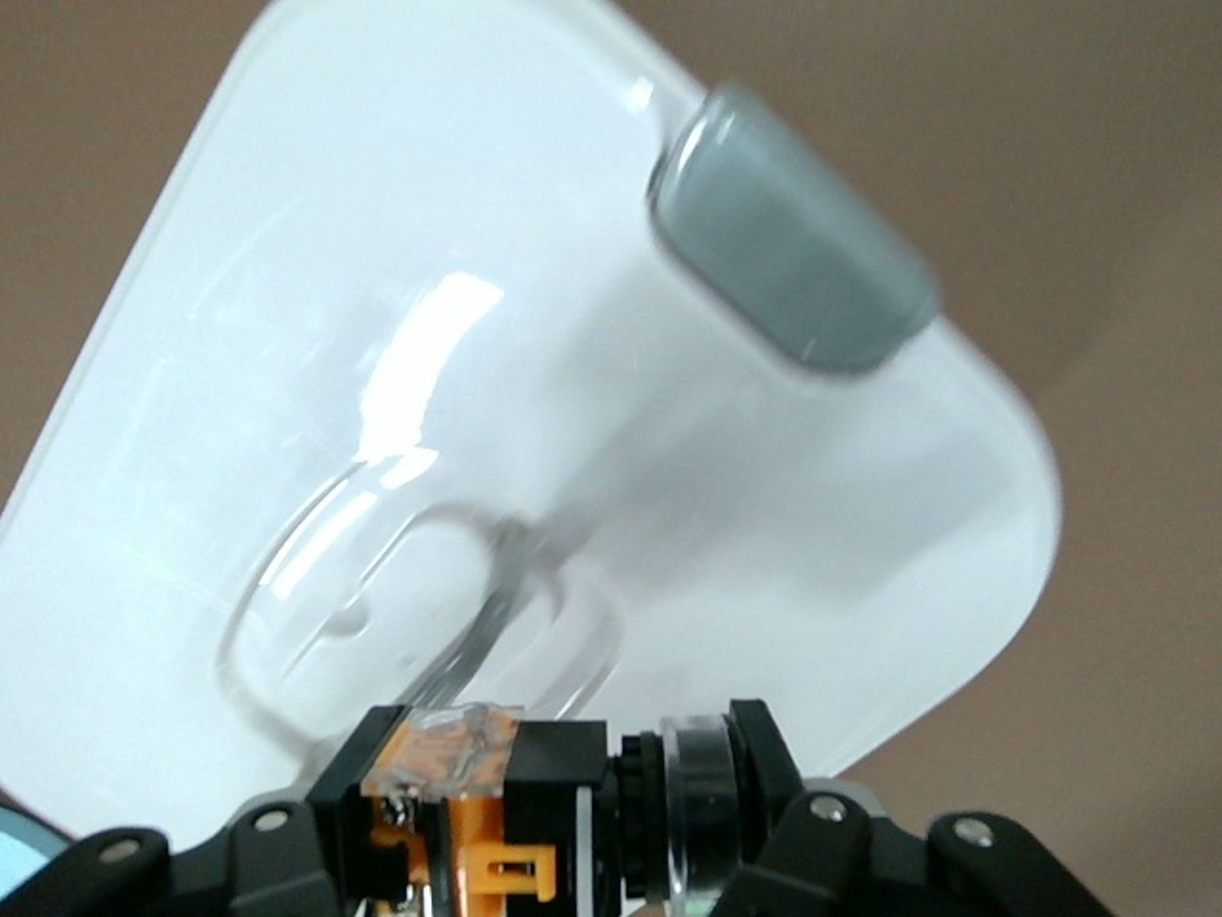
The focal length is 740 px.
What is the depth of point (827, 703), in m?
0.206
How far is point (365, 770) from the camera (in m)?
0.127
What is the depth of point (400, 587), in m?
0.207
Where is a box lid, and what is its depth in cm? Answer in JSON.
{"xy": [480, 383], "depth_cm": 17.9}
